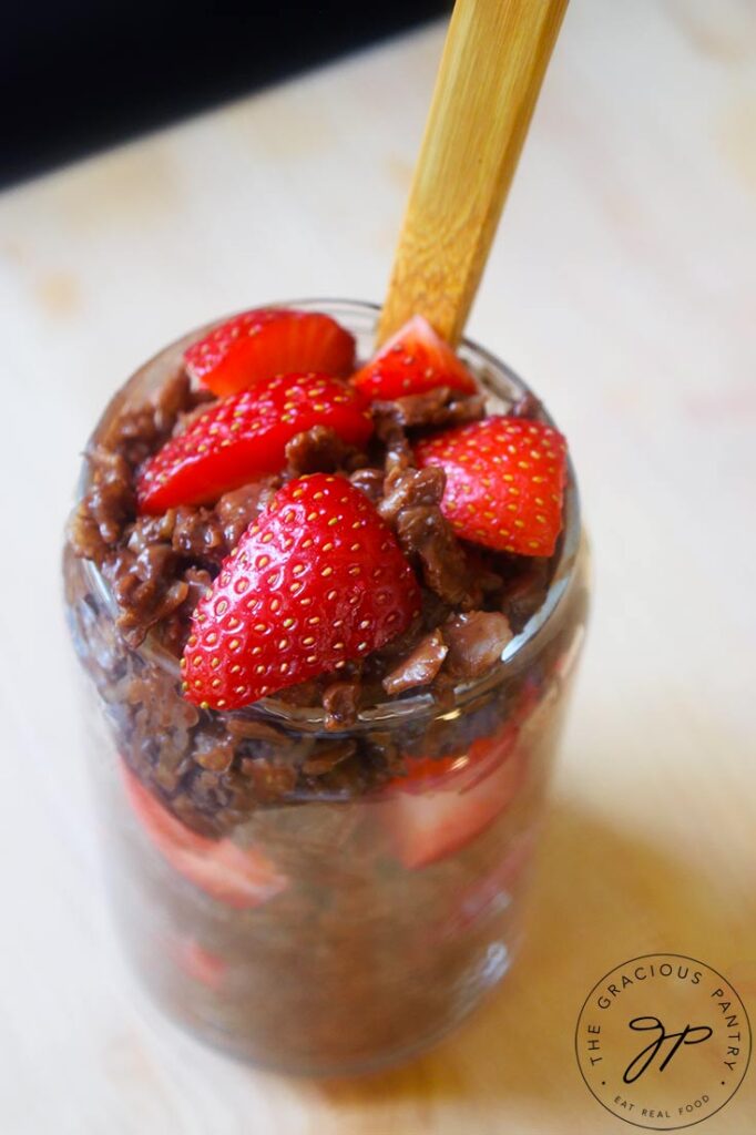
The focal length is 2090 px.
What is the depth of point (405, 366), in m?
0.331
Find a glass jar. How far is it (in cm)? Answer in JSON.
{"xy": [330, 840], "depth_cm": 31.3}
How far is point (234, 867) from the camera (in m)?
0.323
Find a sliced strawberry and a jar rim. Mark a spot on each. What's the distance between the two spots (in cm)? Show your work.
Sliced strawberry: at (299, 596), depth: about 29.4 cm
Jar rim: at (416, 701), depth: about 29.9 cm
Difference across the image: about 2.2 cm
Depth difference = 29.9 - 29.4 = 0.5 cm
Straight-line distance = sqrt(difference across the image^2 + depth difference^2) = sqrt(2.2^2 + 0.5^2) = 2.3 cm
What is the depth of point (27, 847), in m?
0.396
